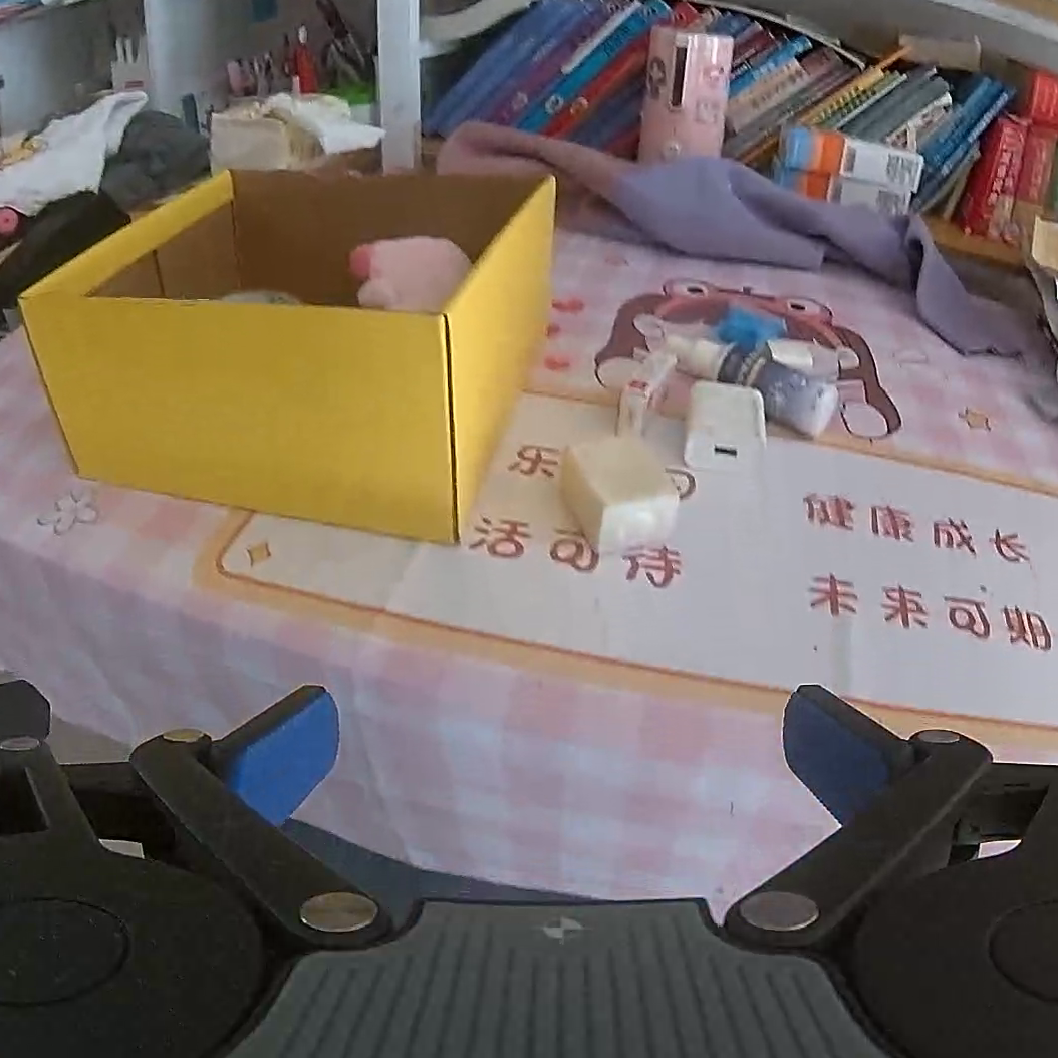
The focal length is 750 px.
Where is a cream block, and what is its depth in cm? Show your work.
Pixel: (617, 491)
Opposite edges: (563, 504), (673, 482)
Apparent size = sqrt((673 - 563)**2 + (504 - 482)**2) = 112 px
True size ~ 5.5 cm
Distance = focal length * true size / apparent size = 750 * 5.5 / 112 = 36.8 cm
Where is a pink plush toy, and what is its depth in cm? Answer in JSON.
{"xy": [411, 268], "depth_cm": 42.8}
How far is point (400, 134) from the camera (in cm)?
74.2
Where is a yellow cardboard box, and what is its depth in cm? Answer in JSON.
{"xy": [262, 411], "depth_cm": 31.8}
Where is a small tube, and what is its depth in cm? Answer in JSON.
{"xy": [783, 383], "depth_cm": 43.3}
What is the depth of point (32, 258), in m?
0.64
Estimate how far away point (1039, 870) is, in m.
0.05
